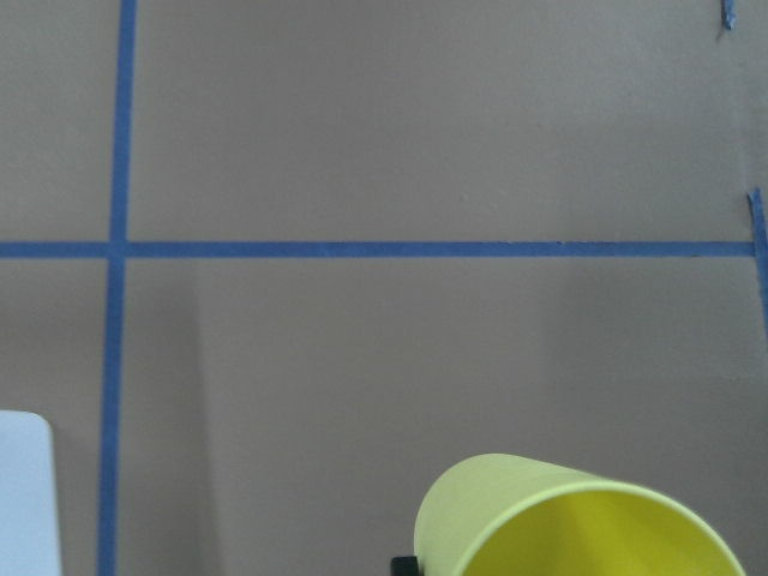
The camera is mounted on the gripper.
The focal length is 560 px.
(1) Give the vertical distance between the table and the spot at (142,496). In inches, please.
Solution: It's 0.0 in up.
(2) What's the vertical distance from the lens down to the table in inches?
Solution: The camera is at 13.3 in.
